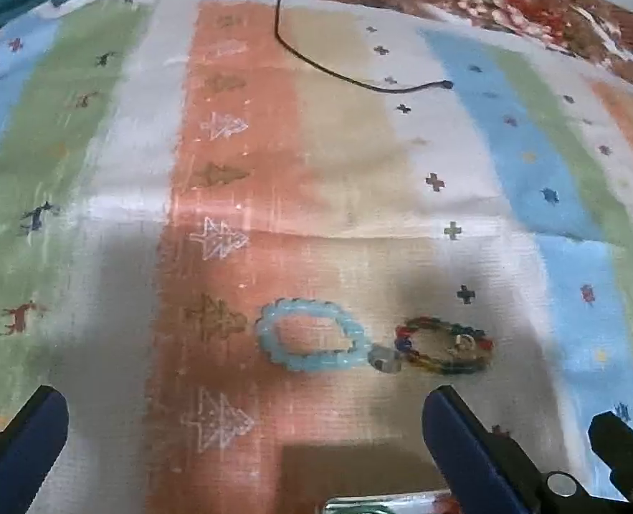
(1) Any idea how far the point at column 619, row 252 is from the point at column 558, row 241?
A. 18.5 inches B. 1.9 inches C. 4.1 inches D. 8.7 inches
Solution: C
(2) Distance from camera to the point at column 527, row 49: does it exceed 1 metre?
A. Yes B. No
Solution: B
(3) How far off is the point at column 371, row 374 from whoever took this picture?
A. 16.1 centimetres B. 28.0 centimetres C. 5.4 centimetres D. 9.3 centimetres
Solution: B
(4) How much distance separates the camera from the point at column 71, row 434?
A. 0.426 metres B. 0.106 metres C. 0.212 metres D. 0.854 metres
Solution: C
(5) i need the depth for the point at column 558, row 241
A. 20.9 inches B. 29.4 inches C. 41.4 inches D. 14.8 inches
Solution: D
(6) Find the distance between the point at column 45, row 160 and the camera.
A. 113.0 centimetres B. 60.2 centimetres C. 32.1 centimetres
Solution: C
